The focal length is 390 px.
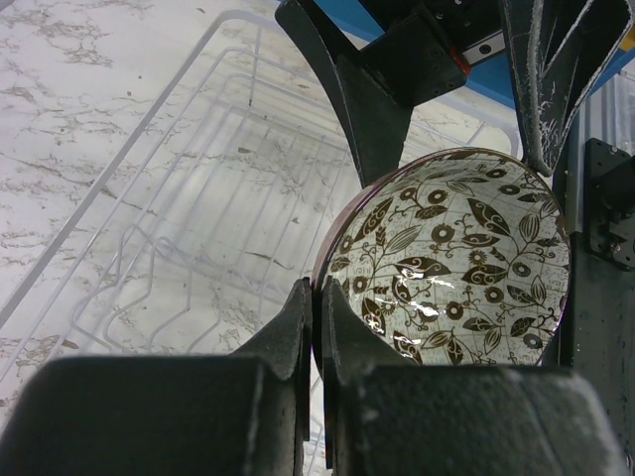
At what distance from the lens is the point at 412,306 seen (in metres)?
0.191

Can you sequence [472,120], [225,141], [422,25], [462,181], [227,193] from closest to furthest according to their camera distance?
[462,181], [422,25], [227,193], [225,141], [472,120]

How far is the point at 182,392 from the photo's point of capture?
0.033 meters

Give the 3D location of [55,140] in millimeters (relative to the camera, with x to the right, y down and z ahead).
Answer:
(-269, -99, 386)

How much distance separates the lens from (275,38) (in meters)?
0.515

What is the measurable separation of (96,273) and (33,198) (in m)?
0.097

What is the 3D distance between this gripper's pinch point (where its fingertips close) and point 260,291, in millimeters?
231

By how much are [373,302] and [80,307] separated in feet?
0.899

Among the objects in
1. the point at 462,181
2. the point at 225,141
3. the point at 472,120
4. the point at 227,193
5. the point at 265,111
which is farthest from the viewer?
the point at 472,120

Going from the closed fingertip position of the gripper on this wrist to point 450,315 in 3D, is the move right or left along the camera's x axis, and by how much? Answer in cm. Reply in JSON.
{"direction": "right", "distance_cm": 6.5}

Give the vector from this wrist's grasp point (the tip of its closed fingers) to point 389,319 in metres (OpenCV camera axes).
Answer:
(0.033, 0.020, 0.037)

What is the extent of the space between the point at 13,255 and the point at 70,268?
5.2 centimetres

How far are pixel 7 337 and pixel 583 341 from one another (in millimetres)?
557

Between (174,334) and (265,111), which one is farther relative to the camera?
(265,111)

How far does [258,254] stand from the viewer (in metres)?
0.385

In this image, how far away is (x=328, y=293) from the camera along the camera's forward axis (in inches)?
4.85

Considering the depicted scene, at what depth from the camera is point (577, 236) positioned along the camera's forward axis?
490 mm

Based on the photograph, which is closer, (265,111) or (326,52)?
(326,52)

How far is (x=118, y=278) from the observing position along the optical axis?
1.132 ft

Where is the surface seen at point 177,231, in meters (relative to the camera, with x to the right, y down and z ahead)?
(-0.142, -0.007, 0.376)

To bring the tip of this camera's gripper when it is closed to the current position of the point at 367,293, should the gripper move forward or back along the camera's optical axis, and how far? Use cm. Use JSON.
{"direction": "forward", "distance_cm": 3.1}

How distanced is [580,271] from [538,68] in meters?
0.418

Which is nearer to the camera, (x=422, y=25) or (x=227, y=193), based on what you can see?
(x=422, y=25)

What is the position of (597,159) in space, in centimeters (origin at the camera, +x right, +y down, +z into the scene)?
(39.0, -11.4, 54.7)

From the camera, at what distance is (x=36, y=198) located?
0.359 m

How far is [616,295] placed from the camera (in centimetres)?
46.4
